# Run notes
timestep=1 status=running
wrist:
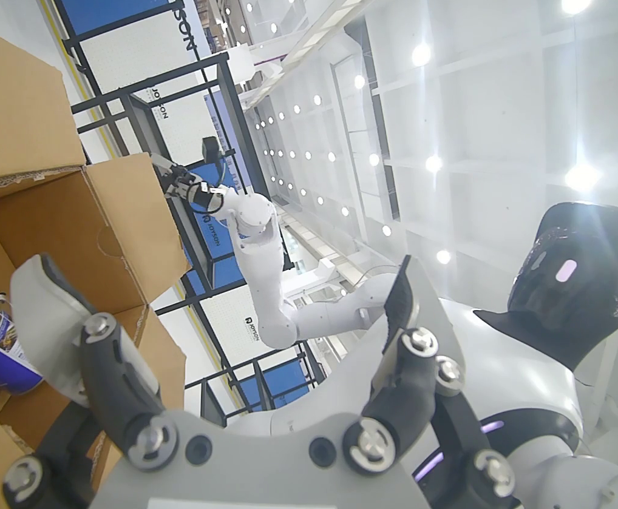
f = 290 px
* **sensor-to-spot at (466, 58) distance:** 415 cm
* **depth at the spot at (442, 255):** 570 cm
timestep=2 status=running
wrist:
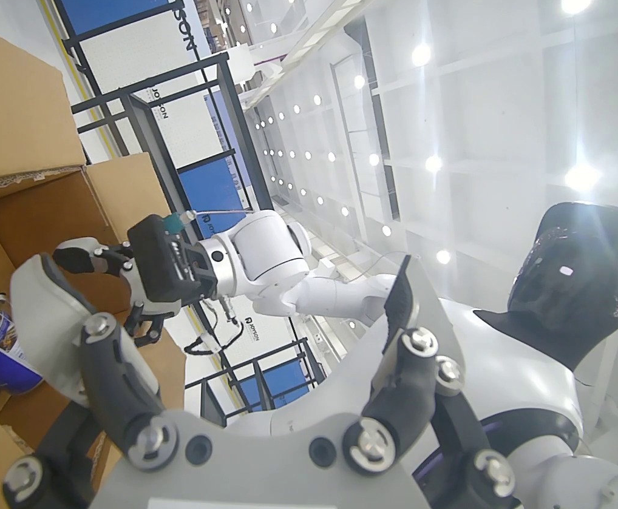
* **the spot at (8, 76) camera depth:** 19 cm
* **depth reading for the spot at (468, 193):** 501 cm
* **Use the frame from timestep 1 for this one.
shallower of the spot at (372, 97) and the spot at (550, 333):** the spot at (550, 333)
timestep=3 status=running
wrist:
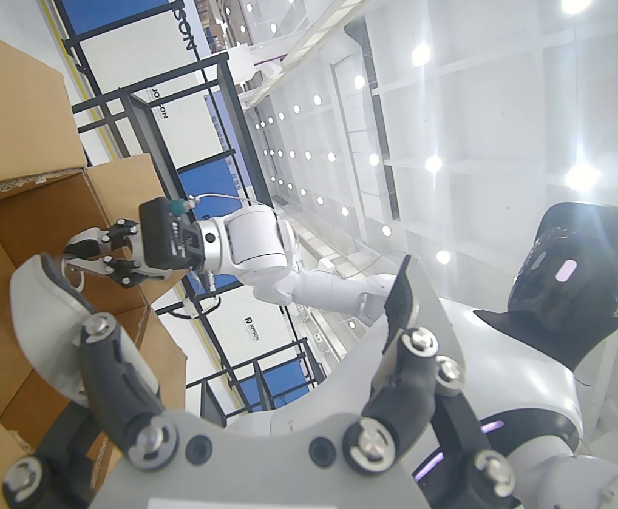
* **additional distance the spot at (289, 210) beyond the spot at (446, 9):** 394 cm
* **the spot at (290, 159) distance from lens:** 776 cm
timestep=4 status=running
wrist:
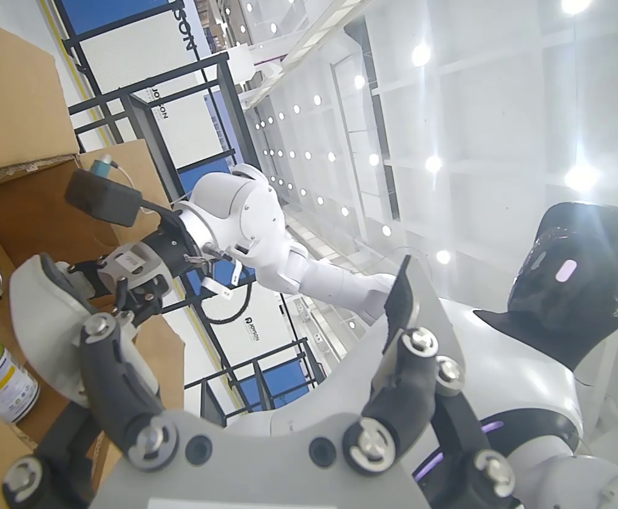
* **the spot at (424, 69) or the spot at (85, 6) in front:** the spot at (85, 6)
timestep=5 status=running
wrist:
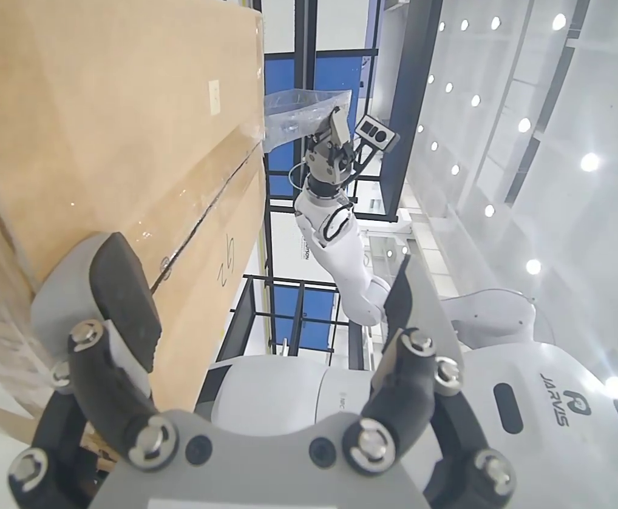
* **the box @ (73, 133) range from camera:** 7 cm
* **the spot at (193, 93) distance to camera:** 15 cm
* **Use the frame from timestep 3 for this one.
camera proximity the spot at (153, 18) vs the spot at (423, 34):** the spot at (153, 18)
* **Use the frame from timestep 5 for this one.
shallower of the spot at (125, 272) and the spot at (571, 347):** the spot at (125, 272)
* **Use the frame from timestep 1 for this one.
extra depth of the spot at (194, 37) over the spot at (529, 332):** 200 cm
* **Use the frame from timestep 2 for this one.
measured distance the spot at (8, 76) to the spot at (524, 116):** 514 cm
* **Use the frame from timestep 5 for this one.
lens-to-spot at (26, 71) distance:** 6 cm
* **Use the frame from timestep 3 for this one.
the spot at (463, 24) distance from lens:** 399 cm
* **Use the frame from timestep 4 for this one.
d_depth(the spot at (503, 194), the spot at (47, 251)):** 428 cm
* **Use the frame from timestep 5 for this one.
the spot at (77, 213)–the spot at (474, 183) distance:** 649 cm
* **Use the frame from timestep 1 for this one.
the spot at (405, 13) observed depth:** 452 cm
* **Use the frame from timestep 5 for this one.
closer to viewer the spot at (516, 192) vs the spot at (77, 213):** the spot at (77, 213)
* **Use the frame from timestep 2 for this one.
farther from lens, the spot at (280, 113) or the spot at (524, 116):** the spot at (280, 113)
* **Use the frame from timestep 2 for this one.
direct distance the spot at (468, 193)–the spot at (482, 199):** 23 cm
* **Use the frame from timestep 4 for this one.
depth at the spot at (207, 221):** 32 cm
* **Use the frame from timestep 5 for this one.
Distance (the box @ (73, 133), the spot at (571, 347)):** 565 cm
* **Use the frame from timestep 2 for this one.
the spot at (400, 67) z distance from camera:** 497 cm
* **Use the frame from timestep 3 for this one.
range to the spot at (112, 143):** 244 cm
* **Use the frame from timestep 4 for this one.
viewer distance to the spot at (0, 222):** 32 cm
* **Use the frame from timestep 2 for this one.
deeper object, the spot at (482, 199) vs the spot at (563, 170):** the spot at (482, 199)
